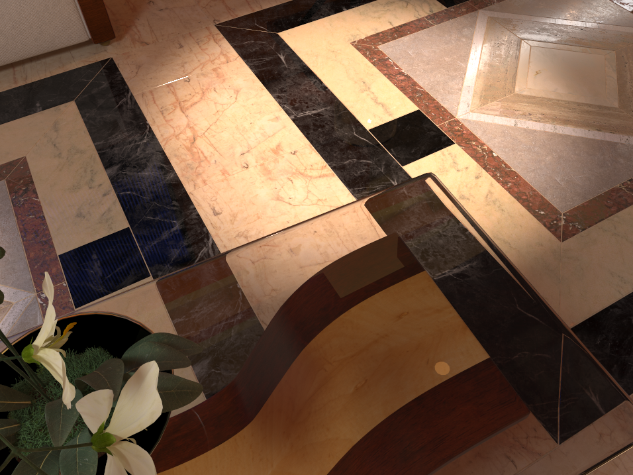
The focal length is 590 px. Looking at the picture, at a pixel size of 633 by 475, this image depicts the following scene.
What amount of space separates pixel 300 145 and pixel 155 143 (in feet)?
1.87

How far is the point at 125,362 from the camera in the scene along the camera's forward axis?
926 millimetres

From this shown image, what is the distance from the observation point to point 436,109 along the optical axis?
91.9 inches

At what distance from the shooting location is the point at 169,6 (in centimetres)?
292

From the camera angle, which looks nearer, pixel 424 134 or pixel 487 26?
pixel 424 134

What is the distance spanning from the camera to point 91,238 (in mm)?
1993

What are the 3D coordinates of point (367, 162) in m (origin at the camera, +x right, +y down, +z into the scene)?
(0.19, -0.28, 2.16)

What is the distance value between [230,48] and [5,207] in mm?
1182

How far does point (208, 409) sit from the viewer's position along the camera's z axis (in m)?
1.09

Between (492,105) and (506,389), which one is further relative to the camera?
(492,105)

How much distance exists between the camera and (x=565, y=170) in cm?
210

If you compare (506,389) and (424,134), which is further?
(424,134)

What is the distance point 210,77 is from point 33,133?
2.46 feet

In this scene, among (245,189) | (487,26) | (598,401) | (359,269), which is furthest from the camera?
(487,26)

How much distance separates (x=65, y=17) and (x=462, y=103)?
5.69ft

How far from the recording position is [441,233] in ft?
4.33

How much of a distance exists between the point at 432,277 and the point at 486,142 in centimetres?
113

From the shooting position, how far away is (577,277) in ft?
5.94

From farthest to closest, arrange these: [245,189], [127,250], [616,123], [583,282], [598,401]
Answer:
1. [616,123]
2. [245,189]
3. [127,250]
4. [583,282]
5. [598,401]

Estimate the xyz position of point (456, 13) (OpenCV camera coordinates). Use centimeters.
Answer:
(67, -107, 277)

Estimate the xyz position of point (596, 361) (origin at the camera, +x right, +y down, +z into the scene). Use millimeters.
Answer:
(528, 233, 1112)

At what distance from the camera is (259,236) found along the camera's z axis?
1.97m

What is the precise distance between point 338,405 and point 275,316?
0.23 m
